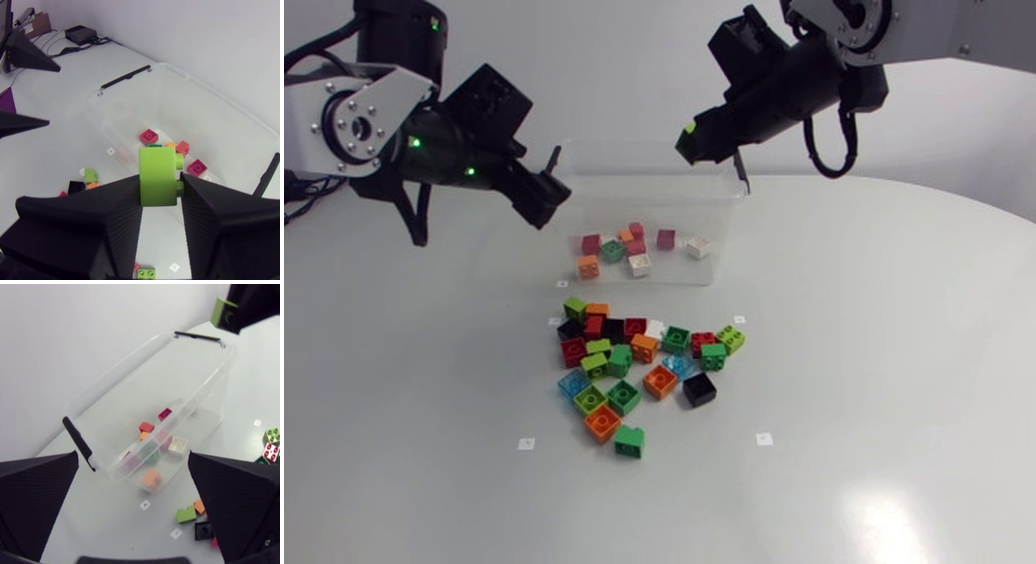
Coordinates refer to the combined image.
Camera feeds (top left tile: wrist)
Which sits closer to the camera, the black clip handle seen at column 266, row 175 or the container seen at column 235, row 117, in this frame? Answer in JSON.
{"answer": "black clip handle"}

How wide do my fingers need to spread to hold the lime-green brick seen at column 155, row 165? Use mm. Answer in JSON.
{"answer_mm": 20}

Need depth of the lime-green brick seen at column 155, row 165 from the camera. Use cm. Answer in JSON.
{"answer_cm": 9.2}

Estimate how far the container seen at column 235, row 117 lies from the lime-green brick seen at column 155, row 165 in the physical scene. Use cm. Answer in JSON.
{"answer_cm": 23.2}

